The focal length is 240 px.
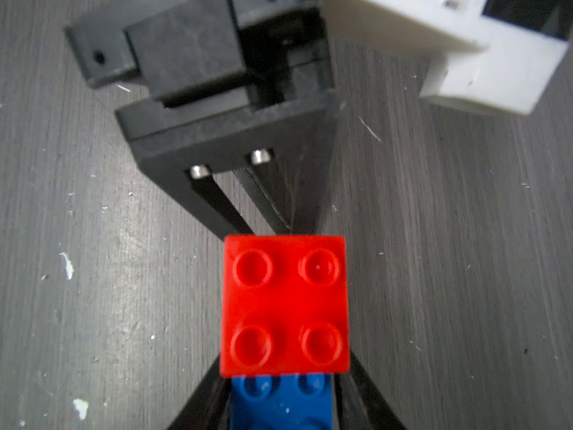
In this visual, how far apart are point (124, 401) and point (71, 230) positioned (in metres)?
0.101

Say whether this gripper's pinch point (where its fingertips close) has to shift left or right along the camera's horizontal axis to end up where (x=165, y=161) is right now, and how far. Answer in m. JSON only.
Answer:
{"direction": "left", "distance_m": 0.044}

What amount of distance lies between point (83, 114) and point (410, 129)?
0.230 meters

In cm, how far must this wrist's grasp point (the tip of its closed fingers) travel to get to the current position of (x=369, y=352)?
8.0

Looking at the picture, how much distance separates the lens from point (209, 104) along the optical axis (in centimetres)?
7.1

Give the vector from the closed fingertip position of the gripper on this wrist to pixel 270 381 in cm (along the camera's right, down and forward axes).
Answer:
(-0.9, -0.5, -2.3)

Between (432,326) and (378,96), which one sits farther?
(378,96)

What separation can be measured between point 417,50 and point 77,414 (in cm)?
23.6

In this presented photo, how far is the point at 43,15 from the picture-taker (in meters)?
0.178

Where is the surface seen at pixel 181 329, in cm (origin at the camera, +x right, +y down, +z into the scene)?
(-6.3, 6.5, 14.8)

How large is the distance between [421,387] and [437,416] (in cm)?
1.8

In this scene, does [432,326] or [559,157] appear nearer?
[432,326]

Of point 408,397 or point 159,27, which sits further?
point 408,397

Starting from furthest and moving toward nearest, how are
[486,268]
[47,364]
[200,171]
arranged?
1. [486,268]
2. [47,364]
3. [200,171]

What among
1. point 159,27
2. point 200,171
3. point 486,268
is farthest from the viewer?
point 486,268

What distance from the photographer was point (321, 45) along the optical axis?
0.236ft

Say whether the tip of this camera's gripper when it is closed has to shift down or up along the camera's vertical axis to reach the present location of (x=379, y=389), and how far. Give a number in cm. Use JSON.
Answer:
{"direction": "down", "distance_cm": 5.0}

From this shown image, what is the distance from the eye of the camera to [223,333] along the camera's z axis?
0.063 meters

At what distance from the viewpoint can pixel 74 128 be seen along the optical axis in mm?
166

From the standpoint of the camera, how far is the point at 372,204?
0.166 meters

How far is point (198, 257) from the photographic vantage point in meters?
0.156

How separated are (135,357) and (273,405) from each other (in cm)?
11.6

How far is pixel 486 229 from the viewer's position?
16.7cm

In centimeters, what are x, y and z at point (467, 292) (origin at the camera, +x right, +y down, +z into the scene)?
(12.4, 5.0, 15.9)

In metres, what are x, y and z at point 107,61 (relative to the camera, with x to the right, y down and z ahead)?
(-0.048, -0.039, 0.067)

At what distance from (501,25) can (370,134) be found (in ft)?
0.338

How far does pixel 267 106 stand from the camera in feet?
0.244
